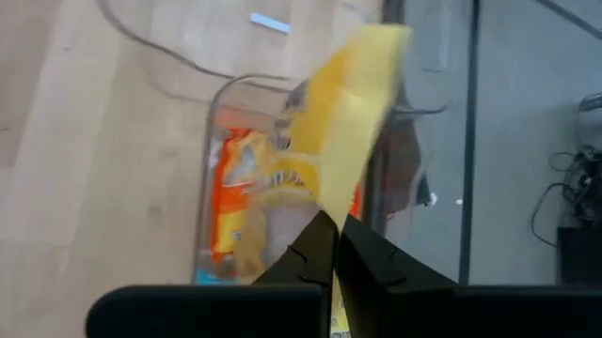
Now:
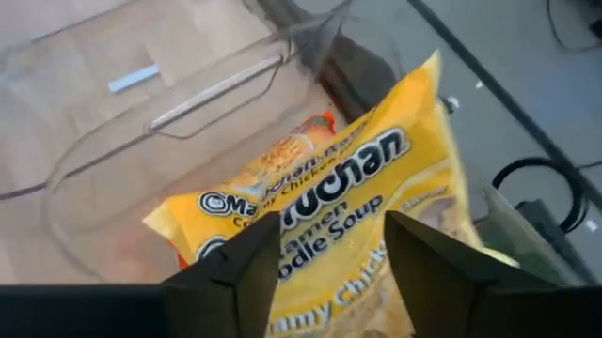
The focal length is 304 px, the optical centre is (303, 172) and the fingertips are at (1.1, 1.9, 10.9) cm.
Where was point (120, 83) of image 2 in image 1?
[259, 18]
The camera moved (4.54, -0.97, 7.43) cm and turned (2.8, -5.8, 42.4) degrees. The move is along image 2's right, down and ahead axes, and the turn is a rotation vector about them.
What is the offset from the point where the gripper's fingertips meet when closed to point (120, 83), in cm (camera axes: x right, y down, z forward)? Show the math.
Match in image 1: (259, 18)
Lens distortion: small
With the camera's turn undone = (259, 18) rotated by (-2.8, 5.8, -42.4) degrees = (205, 94)
Disparity in x = 205 - 120 = 85 px
Pixels from centre = 205 - 303 = -98 px
Depth = (focal length * move right - pixels from centre * move ahead) / disparity = (304 * 4.54 - (-98) * 7.43) / 85 = (1380.16 - (-728.14)) / 85 = 2108.3 / 85 = 24.8 cm
Right of the camera: about -15.1 cm
Down from the camera: about -7.4 cm
From the fingertips = (right, down, depth) - fingertips = (-15.1, -7.4, 24.8) - (1.1, 1.9, 10.9) = (-16.2, -9.3, 13.9) cm
Is that point where the fingertips would close? no
